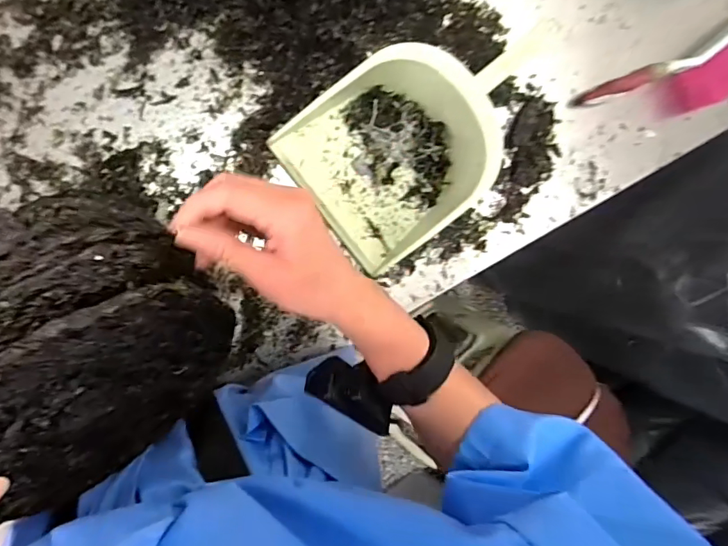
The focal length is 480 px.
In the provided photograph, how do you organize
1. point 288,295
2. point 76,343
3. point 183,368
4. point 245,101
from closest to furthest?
point 76,343 < point 288,295 < point 183,368 < point 245,101

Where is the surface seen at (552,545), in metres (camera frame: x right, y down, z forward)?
(0.074, 0.111, 0.213)

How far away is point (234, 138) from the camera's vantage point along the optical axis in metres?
0.58

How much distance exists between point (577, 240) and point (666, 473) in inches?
19.91

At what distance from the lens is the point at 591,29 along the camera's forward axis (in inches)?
28.83

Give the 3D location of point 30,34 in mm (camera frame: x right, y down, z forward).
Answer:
(-391, -279, 506)

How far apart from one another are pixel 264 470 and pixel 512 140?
1.784 feet

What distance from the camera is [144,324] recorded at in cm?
26.2

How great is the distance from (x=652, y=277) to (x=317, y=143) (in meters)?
0.63

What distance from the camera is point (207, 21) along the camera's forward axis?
567 mm

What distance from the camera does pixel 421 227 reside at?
0.65 metres

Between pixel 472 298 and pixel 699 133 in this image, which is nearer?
pixel 699 133

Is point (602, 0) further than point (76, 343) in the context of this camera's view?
Yes

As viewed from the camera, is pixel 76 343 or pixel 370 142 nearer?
pixel 76 343

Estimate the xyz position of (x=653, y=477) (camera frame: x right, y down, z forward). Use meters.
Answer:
(0.587, 0.422, 1.110)

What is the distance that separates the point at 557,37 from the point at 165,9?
1.735ft

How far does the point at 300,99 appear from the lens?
599 mm

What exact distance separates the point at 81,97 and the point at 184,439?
0.42m

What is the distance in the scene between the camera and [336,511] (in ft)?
0.84

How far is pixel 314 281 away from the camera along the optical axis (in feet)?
0.93

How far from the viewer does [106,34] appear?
0.53 m

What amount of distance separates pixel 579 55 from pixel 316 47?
377 millimetres

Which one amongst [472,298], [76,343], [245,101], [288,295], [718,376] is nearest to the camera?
[76,343]
